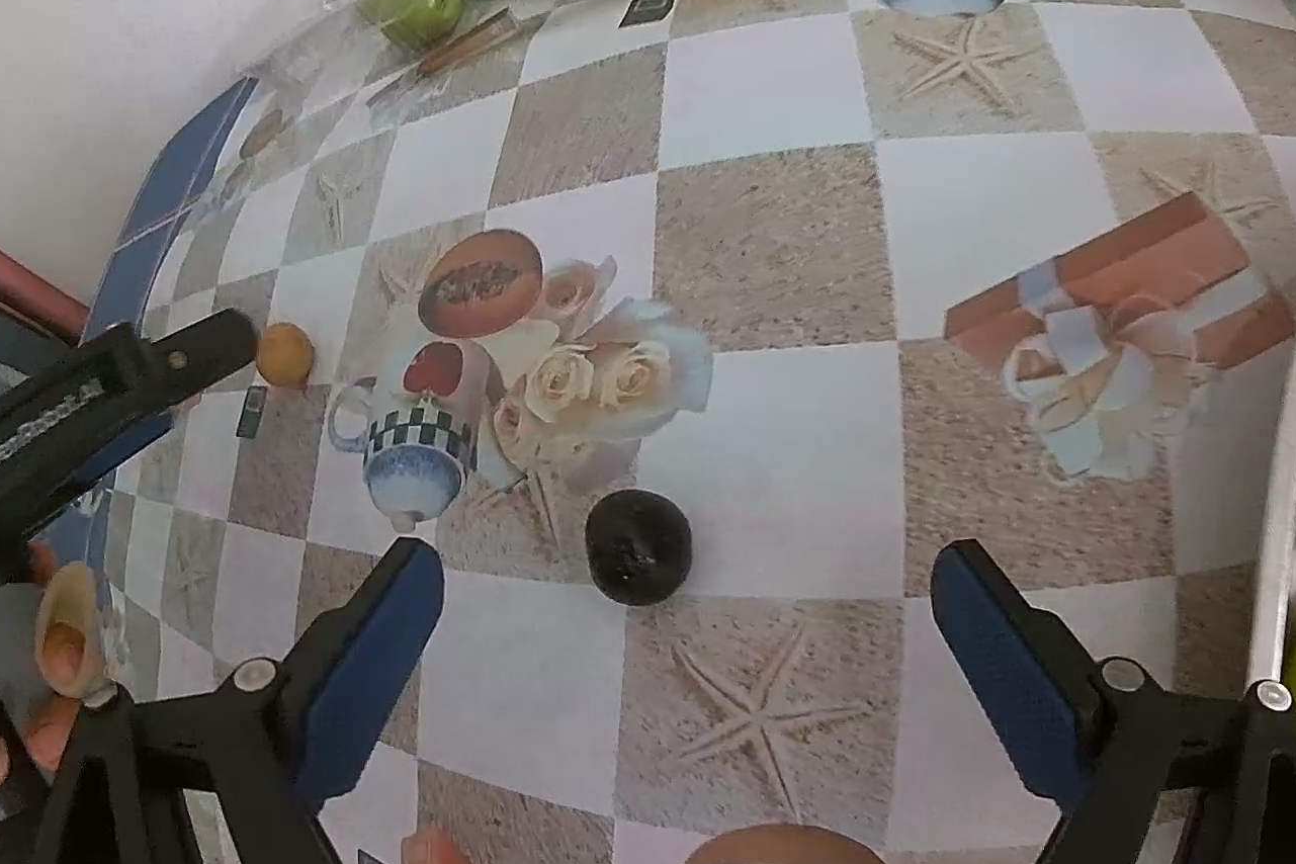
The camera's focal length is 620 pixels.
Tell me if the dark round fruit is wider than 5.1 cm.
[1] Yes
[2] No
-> [2] No
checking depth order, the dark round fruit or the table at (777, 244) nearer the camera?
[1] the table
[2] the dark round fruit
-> [2] the dark round fruit
